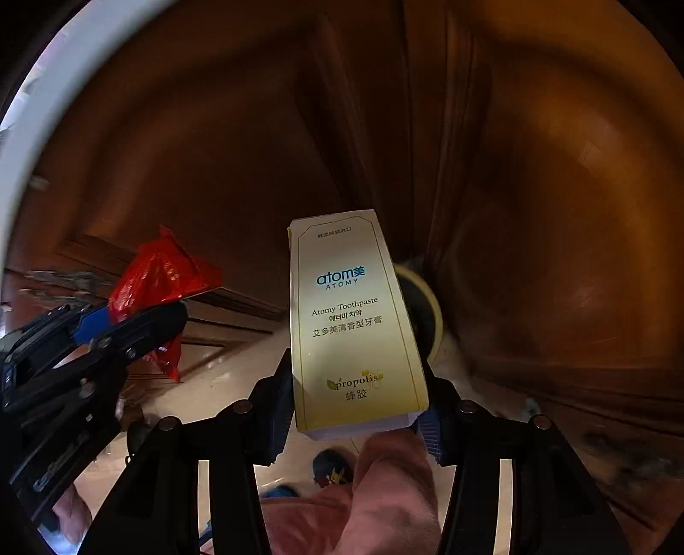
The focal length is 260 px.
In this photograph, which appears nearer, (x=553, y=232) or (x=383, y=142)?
(x=553, y=232)

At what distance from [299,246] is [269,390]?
0.253 feet

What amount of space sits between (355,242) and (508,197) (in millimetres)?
133

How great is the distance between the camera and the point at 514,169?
0.458 ft

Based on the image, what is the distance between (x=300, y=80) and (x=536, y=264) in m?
0.246

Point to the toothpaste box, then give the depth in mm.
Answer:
[351,324], 104 mm

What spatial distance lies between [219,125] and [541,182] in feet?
0.795

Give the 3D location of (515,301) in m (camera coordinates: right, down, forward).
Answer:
(0.174, 0.007, 0.241)

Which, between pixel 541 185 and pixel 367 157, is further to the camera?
pixel 367 157

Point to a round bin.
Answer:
[421,311]

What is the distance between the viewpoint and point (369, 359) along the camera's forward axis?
94 mm

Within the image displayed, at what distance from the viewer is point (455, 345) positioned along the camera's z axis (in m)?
0.608

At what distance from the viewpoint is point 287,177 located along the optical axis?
27.0 centimetres

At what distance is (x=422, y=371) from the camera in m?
0.089

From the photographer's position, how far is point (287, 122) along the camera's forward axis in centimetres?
20.1

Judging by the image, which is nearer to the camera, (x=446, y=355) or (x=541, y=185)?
(x=541, y=185)

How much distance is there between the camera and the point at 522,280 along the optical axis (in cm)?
20.8

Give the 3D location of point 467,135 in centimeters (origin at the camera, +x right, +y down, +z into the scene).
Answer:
(9.1, -12.5, 16.5)

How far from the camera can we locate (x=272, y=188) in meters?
0.273
